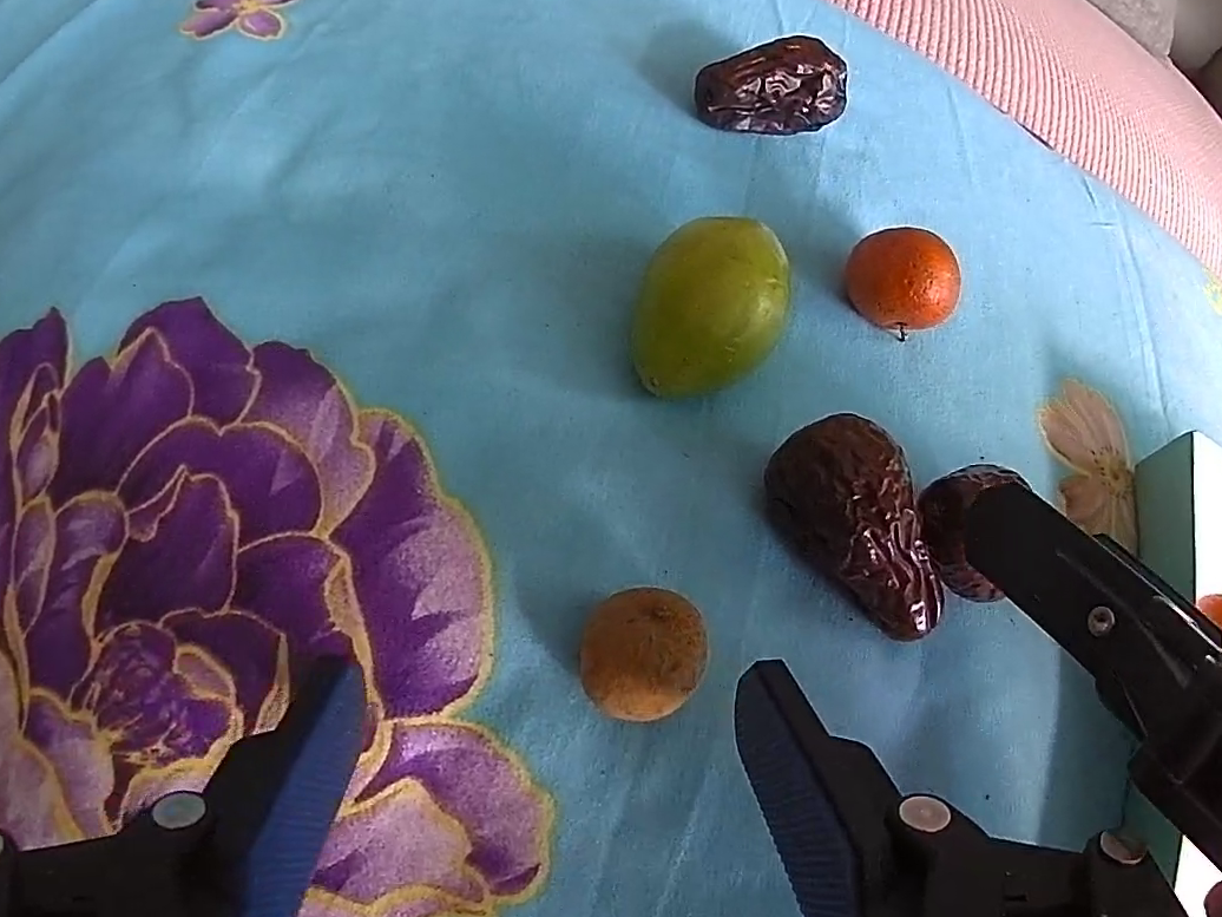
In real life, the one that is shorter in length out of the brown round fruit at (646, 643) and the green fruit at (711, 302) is the brown round fruit.
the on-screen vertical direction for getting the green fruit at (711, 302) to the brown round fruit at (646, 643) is down
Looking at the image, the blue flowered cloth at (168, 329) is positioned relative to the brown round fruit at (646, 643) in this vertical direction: up.
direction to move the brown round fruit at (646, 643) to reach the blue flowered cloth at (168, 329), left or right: left
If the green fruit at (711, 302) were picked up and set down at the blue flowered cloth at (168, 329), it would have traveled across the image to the left.
